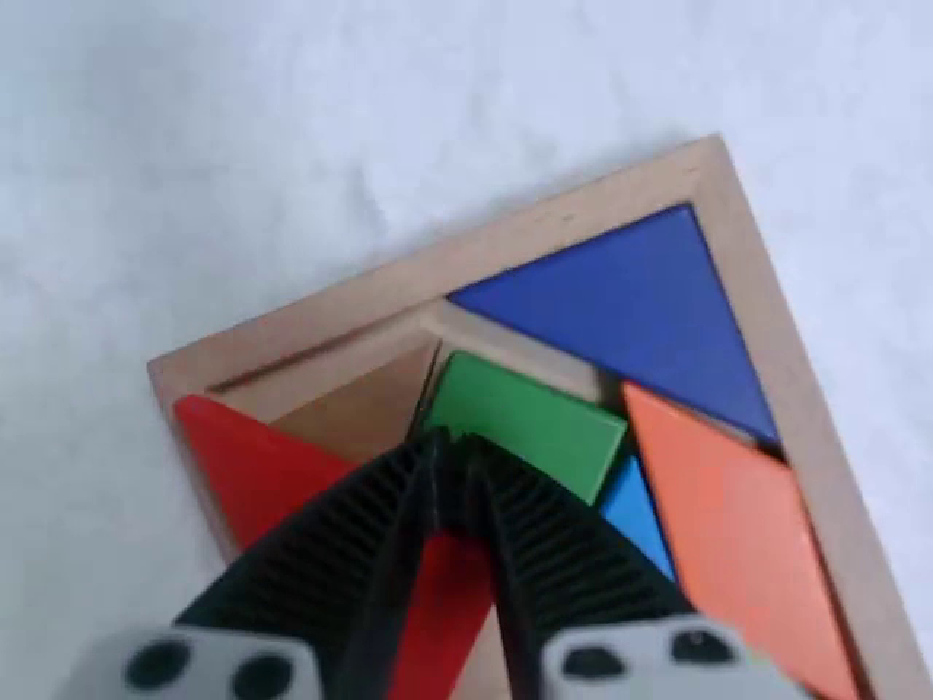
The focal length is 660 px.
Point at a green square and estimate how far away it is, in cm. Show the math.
Pixel: (525, 416)
Edge pixels: (436, 388), (613, 463)
Apparent size = sqrt((613 - 436)**2 + (463 - 388)**2) = 192 px
Actual size ~ 3.9 cm
Depth = focal length * actual size / apparent size = 660 * 3.9 / 192 = 13.4 cm
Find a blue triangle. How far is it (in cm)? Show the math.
Pixel: (613, 299)
Edge pixels: (613, 373), (688, 206)
Apparent size = sqrt((688 - 613)**2 + (373 - 206)**2) = 183 px
Actual size ~ 3.5 cm
Depth = focal length * actual size / apparent size = 660 * 3.5 / 183 = 12.6 cm
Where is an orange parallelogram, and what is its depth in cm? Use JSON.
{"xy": [722, 503], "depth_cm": 13.0}
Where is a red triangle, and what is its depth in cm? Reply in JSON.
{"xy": [255, 467], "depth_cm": 13.7}
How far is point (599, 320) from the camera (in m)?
0.129
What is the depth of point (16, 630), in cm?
15.4
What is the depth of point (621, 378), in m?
0.132
